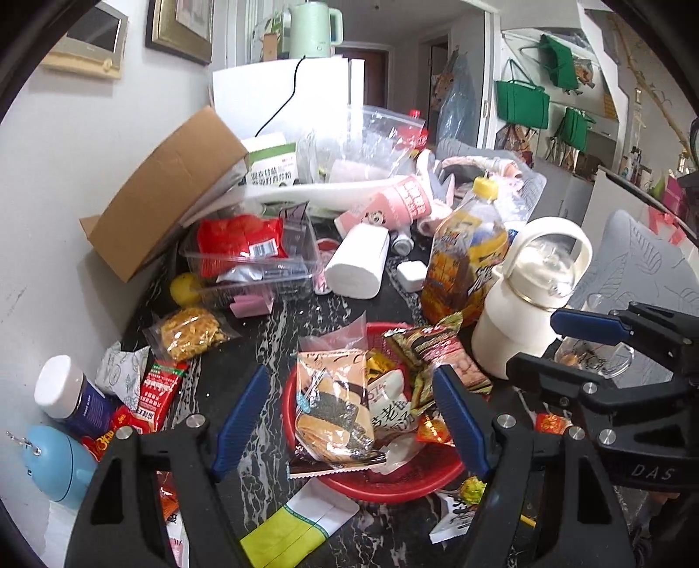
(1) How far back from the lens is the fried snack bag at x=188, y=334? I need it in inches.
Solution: about 11.8 inches
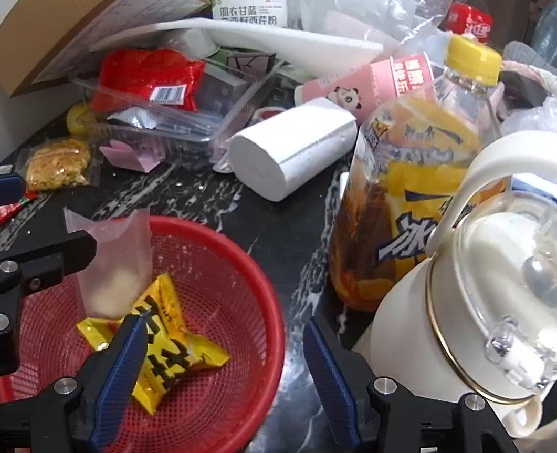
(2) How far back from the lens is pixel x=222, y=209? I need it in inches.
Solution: about 12.1 inches
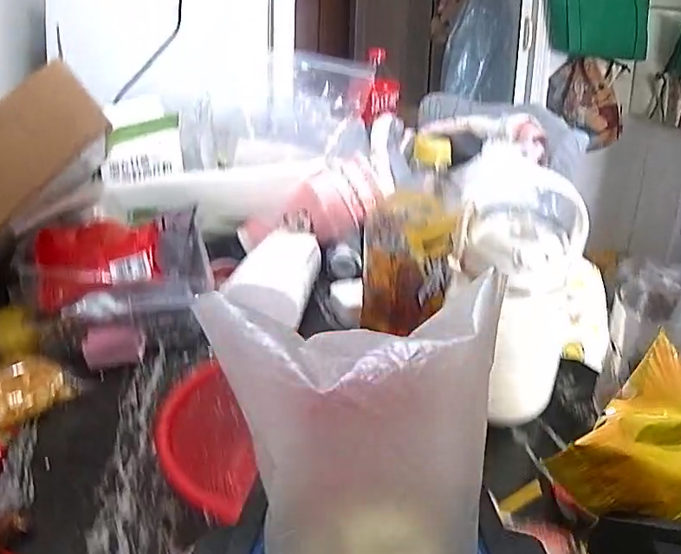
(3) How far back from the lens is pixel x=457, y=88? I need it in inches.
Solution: about 84.1 inches
